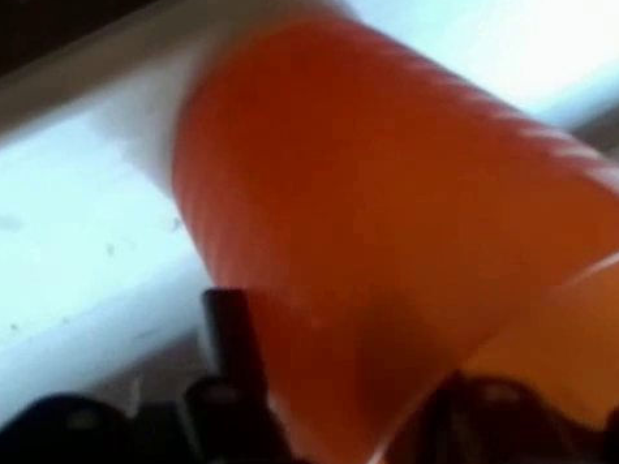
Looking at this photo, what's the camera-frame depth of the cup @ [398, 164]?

165 mm

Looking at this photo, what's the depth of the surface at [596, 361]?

197 mm

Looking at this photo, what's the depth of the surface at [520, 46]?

270 mm

